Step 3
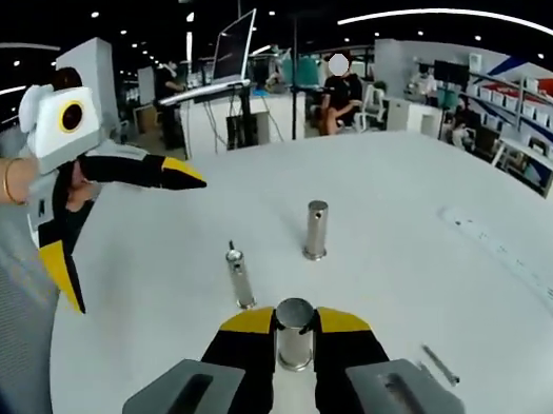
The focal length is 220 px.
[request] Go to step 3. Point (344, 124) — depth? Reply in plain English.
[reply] Relative to the camera, point (344, 124) sits at a depth of 211 cm.
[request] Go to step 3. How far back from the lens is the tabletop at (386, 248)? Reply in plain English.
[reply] The range from the camera to the tabletop at (386, 248) is 24 cm.
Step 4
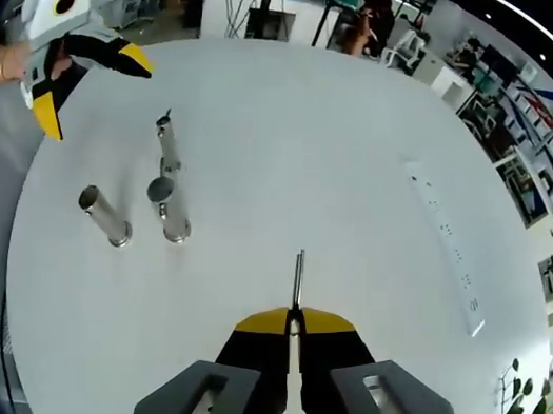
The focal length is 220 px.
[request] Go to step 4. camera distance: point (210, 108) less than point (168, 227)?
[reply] No.
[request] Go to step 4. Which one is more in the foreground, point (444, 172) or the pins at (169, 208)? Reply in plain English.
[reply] Of the two, point (444, 172) and the pins at (169, 208), the one nearest the camera is the pins at (169, 208).
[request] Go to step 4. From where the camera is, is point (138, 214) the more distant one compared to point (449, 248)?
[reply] No.
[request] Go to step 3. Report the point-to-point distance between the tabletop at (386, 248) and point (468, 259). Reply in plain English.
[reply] From the tabletop at (386, 248) to point (468, 259) it is 13 cm.
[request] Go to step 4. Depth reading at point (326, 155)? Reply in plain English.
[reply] The distance from the camera to point (326, 155) comes out to 28 cm.
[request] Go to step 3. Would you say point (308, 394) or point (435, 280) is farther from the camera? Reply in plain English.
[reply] In terms of distance to the camera, between point (308, 394) and point (435, 280) the larger belongs to point (435, 280).
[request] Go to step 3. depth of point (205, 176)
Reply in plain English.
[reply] The distance between the lens and point (205, 176) is 43 cm.
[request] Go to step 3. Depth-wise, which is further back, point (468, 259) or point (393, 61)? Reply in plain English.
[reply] Of point (468, 259) and point (393, 61), the one with the larger depth is point (393, 61).
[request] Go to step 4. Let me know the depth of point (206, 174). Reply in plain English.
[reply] Point (206, 174) has a depth from the camera of 22 cm.
